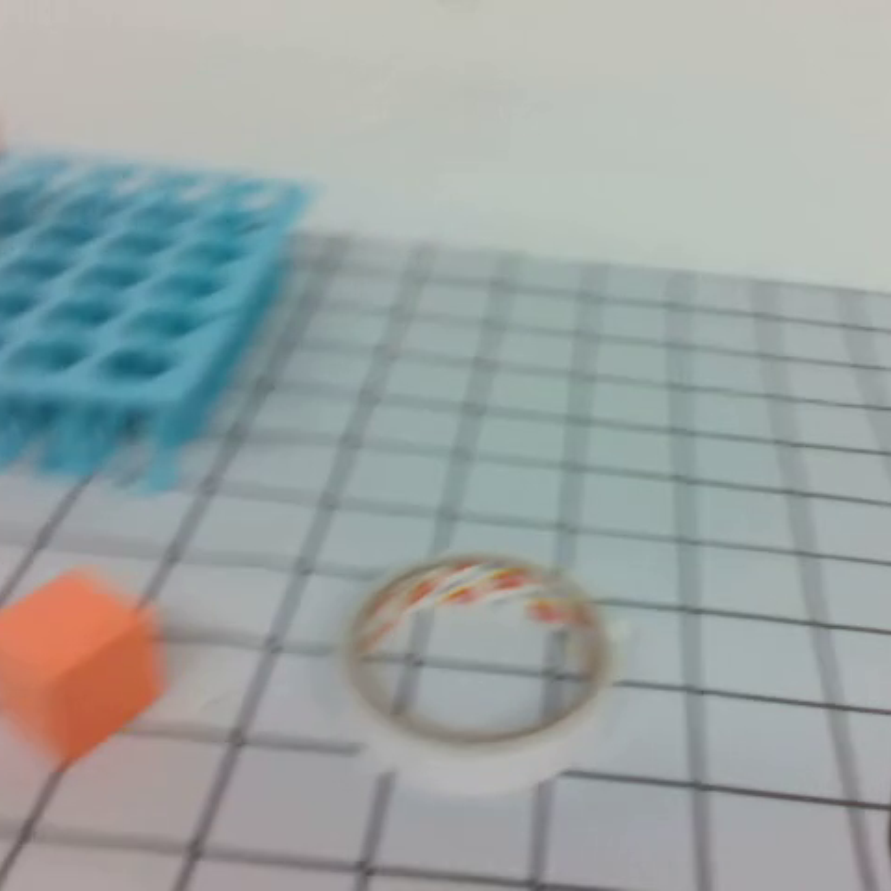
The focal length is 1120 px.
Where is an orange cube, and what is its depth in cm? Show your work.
Pixel: (67, 658)
Endpoints: (0, 715), (140, 607)
Size in pixels = √((140 - 0)² + (715 - 607)²) = 177 px
True size ≈ 5.3 cm
Distance = focal length × true size / size in pixels = 1120 × 5.3 / 177 = 33.5 cm
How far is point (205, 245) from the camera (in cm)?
53.0
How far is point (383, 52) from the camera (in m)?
0.584
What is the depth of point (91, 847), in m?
0.316
